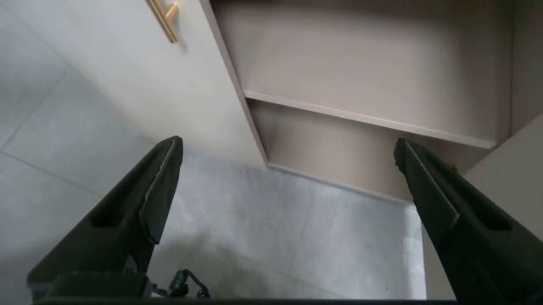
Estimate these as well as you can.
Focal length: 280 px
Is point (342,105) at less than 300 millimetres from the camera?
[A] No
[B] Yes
A
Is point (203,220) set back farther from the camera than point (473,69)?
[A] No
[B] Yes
B
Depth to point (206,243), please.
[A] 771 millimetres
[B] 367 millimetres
A
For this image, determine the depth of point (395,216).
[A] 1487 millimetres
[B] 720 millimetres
B
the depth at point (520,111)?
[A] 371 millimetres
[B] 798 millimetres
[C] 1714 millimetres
A
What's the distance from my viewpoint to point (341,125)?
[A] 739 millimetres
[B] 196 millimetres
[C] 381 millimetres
A
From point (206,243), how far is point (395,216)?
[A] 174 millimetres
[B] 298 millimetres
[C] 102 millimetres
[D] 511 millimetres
D
